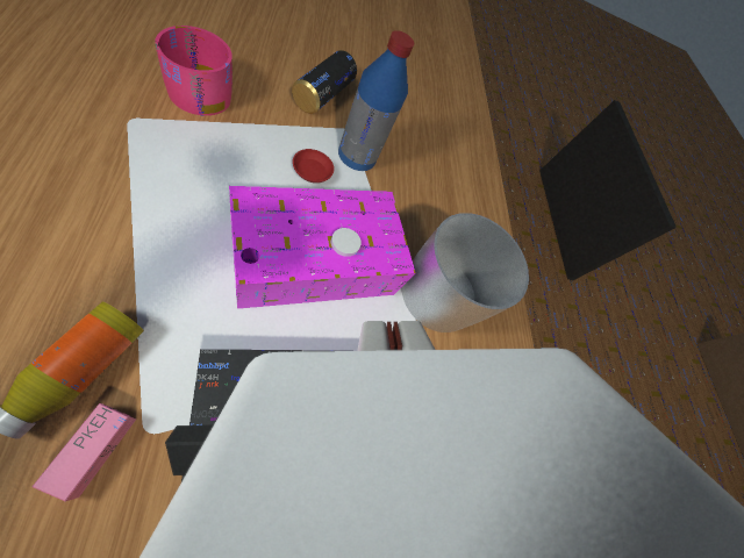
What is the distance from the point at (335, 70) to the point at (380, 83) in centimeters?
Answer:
18.2
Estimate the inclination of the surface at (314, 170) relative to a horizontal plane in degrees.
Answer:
0
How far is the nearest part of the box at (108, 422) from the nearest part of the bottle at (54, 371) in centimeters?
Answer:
2.1
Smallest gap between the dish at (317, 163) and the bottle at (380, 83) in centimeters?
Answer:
2.8
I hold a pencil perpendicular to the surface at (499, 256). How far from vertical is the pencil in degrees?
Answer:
88
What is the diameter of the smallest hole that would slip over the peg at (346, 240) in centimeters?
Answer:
3.5
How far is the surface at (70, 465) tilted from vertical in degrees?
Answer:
90
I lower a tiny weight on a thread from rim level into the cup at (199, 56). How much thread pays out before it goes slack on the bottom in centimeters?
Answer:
6.9
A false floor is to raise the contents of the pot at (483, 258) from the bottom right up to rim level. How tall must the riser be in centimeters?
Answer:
10.3
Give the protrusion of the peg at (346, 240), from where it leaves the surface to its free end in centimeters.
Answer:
0.7
